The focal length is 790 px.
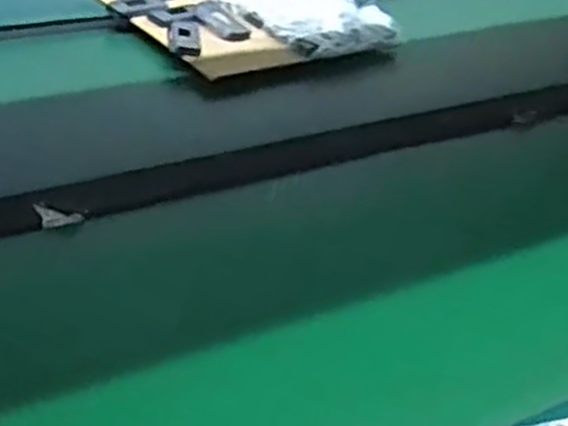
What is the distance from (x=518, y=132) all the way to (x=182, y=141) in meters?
0.370

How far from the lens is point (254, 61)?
932 millimetres

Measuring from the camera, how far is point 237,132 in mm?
842

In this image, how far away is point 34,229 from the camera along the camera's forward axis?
1.991ft

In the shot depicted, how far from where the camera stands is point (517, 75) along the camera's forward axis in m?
1.485

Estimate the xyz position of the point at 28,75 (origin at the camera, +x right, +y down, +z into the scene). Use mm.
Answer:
(-288, -157, 867)

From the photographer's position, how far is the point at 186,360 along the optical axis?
53.4 cm

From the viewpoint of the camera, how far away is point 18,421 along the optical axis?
450mm

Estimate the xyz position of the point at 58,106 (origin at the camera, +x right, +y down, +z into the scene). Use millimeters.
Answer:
(-208, -99, 714)

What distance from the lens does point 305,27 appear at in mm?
1014

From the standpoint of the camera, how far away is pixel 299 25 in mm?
1013

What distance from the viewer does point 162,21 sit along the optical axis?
95.7 cm

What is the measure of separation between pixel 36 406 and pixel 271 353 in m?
0.172

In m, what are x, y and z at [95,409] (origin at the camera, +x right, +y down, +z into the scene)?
(-0.116, 0.122, 0.473)
